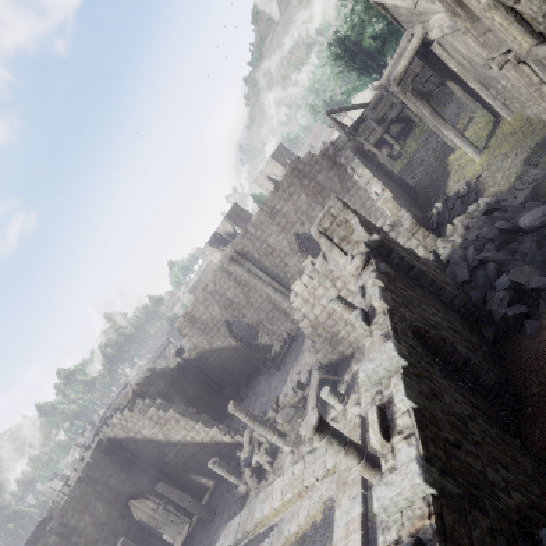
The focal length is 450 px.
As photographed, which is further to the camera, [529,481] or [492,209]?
[492,209]

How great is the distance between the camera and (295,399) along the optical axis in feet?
72.1

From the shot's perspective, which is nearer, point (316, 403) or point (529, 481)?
point (529, 481)

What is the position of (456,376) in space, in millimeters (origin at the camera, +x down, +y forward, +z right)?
(2227, 9633, 3869)

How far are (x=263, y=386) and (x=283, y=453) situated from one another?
9.10m

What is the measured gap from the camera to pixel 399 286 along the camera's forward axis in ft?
35.9

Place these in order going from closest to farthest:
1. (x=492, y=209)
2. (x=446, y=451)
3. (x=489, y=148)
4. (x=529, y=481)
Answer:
(x=446, y=451), (x=529, y=481), (x=492, y=209), (x=489, y=148)

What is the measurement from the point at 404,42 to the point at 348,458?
1990 centimetres

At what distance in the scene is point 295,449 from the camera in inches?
738

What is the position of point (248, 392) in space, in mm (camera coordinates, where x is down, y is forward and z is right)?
(8275, 30316, -1722)

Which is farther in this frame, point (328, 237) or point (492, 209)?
point (492, 209)

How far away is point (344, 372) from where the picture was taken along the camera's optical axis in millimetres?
19740

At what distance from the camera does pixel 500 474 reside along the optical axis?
262 inches

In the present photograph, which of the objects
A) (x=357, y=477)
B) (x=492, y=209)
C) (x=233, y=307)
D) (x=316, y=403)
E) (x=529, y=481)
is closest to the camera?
(x=529, y=481)

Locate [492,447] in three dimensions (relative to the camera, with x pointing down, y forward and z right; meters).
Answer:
(2.81, 7.21, 3.49)

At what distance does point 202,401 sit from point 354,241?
75.9 ft

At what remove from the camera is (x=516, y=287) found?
12.4m

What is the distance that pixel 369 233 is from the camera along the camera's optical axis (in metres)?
12.0

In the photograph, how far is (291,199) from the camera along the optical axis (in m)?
27.7

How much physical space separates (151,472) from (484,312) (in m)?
20.8

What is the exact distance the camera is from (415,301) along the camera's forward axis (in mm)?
10846

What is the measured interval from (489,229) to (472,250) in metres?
1.20

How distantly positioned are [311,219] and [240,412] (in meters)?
13.6
